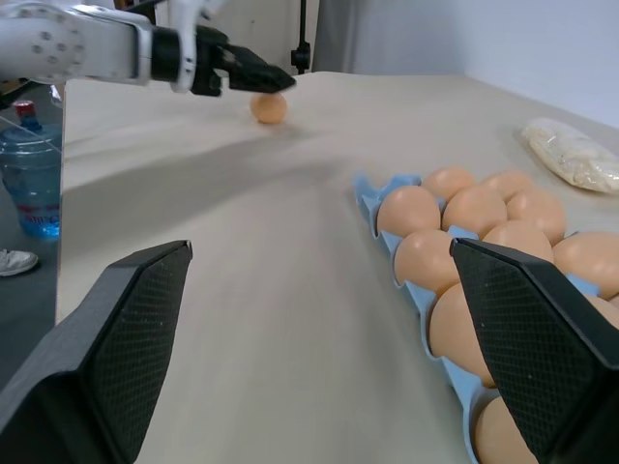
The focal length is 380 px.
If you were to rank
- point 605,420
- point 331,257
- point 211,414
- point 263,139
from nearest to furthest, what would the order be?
point 605,420 < point 211,414 < point 331,257 < point 263,139

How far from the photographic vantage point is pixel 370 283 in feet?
0.859

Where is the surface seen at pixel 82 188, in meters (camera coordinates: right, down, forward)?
(-0.196, -0.036, 0.339)

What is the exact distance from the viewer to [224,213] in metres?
0.320

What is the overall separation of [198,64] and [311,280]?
23.0 cm

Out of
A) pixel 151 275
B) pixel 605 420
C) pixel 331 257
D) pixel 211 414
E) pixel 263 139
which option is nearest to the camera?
pixel 605 420

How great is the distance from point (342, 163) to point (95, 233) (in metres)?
0.254

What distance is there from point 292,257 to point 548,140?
39.7cm

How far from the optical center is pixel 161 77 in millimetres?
346

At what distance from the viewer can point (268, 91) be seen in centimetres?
40.1

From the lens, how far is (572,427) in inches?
2.38

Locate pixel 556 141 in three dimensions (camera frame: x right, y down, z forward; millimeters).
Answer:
(312, -108, 463)

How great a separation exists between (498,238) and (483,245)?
0.512ft

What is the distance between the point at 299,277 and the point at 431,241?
0.091 meters

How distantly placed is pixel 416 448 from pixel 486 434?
0.033 meters

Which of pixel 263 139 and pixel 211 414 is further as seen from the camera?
pixel 263 139

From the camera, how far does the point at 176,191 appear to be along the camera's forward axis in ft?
1.125

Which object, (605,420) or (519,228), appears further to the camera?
(519,228)

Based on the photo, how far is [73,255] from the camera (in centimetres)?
26.2

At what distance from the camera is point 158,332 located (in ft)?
0.258

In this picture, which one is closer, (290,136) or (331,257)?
(331,257)

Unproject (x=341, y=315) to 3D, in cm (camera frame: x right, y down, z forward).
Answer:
(2.4, 5.3, 23.5)

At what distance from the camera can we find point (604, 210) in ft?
1.250
